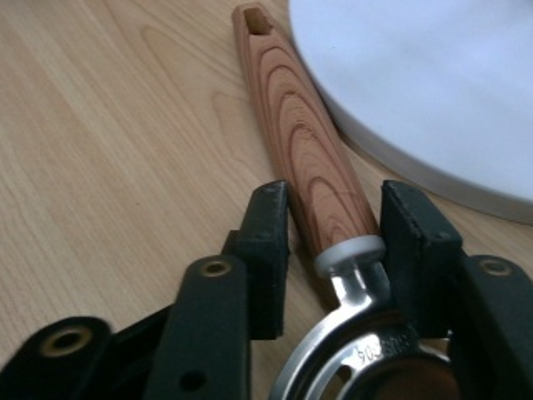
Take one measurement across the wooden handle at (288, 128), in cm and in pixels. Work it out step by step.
Real size ≈ 2.2 cm
Edge pixels: (267, 138), (325, 113)
Size in the image = √((325 - 267)² + (138 - 113)²) = 63 px
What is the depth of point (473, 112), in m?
0.121
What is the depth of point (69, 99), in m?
0.150
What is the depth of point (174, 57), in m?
0.157
